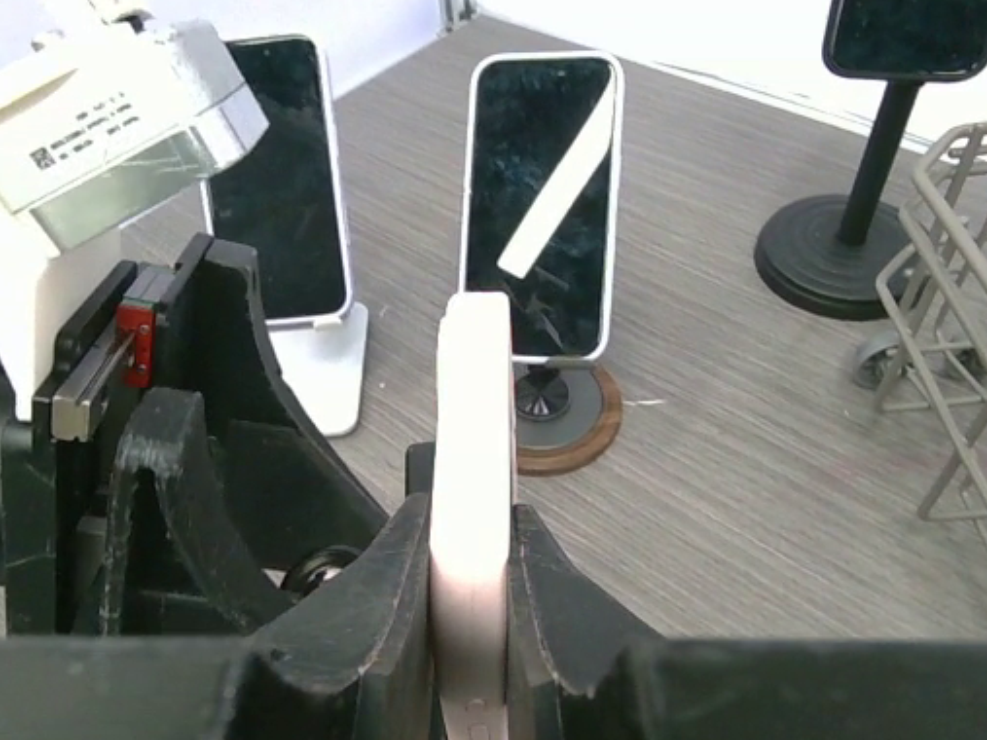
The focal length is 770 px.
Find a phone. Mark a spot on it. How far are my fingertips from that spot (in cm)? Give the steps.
Where the fingertips would meet: pixel (467, 525), depth ≈ 14.9 cm
Phone: pixel (546, 111), depth ≈ 36.8 cm
Ahead = object depth - fingertip depth = 36.8 - 14.9 = 21.9 cm
Right of the fingertips ≈ 3.4 cm
Down from the fingertips ≈ -17.3 cm
Distance = sqrt(ahead^2 + right^2 + down^2) = sqrt(21.9^2 + 3.4^2 + (-17.3)^2) = 28.1 cm
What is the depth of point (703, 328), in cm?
47.8
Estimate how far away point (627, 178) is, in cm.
58.1
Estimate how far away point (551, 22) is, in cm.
77.1
